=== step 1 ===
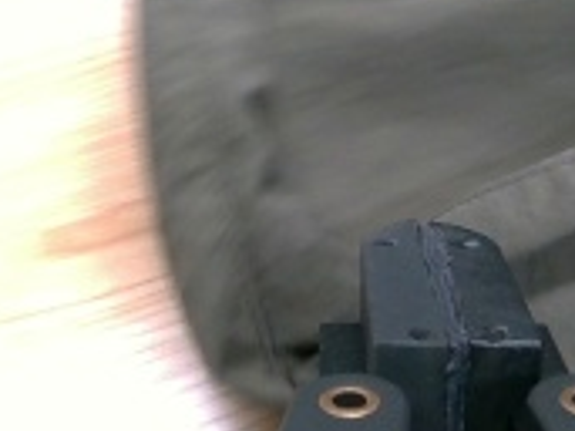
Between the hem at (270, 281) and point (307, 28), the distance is 6.3 cm.
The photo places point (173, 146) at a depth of 13.4 cm.
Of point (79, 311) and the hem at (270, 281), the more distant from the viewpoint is point (79, 311).
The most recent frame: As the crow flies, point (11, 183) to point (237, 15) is 5.7 cm.
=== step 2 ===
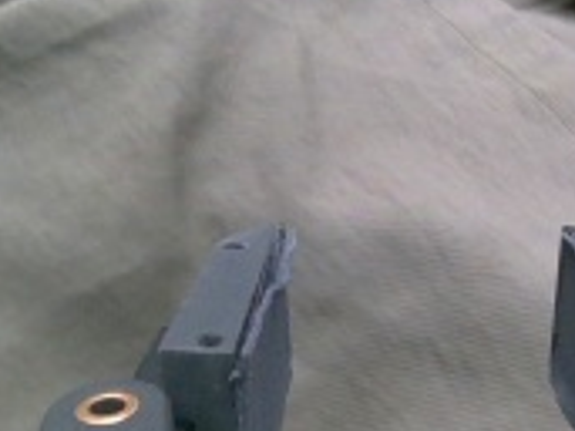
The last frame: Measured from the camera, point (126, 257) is 12.9 cm away.
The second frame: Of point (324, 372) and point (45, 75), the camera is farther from point (45, 75).
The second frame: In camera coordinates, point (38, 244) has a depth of 12.6 cm.
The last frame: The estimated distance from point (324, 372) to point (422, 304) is 2.1 cm.
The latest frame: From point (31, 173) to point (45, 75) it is 2.2 cm.
